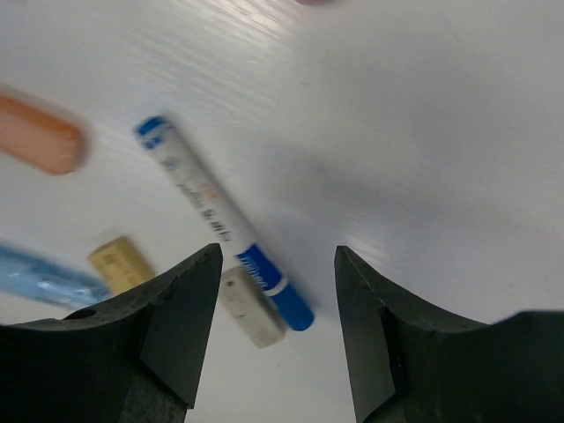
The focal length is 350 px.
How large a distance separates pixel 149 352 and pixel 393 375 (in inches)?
2.06

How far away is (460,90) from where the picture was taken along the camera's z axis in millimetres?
154

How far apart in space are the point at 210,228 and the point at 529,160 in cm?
16.6

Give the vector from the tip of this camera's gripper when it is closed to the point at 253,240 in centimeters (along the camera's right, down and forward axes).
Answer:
(-1.4, -0.2, 4.0)

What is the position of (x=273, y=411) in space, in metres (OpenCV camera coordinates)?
(-0.012, 0.150, 0.254)

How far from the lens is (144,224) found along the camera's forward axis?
194mm

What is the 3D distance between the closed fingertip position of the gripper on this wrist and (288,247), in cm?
4.5

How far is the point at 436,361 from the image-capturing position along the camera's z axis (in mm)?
50

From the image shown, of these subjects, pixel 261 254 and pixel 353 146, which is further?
pixel 261 254

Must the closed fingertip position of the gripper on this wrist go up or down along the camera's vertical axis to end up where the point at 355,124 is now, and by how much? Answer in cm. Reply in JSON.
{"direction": "up", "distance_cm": 5.9}

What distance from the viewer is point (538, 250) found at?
185mm

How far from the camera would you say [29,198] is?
192 millimetres

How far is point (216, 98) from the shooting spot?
162mm

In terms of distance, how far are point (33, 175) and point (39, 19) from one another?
0.258ft

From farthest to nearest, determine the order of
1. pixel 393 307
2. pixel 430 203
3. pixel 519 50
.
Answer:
pixel 430 203, pixel 519 50, pixel 393 307

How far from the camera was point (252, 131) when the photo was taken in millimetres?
168

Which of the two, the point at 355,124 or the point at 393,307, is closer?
the point at 393,307

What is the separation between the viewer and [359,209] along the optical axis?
18.2 centimetres

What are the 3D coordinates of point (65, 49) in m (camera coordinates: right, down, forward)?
(-0.103, -0.073, 0.157)

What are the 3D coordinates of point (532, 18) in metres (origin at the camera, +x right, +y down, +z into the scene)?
(0.100, -0.078, 0.141)

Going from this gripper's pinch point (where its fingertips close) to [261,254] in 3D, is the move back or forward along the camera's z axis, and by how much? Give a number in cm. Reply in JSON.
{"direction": "forward", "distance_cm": 3.9}

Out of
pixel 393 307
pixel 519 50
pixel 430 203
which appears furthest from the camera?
pixel 430 203

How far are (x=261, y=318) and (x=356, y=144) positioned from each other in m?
0.119

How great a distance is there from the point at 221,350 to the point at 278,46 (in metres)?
0.189

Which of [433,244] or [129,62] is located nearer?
[129,62]

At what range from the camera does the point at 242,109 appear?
6.45 inches
